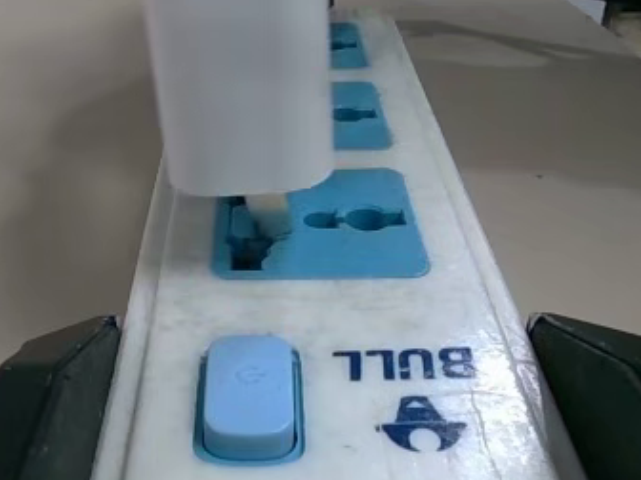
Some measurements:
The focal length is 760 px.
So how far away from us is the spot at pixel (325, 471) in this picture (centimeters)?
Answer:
7.8 centimeters
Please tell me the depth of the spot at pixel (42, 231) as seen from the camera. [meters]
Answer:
0.171 meters
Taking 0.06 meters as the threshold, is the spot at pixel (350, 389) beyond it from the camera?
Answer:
yes
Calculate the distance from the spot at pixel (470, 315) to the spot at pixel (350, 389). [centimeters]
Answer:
2.2 centimeters
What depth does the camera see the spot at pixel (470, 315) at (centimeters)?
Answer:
10.1 centimeters
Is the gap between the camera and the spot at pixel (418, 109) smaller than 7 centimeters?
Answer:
no
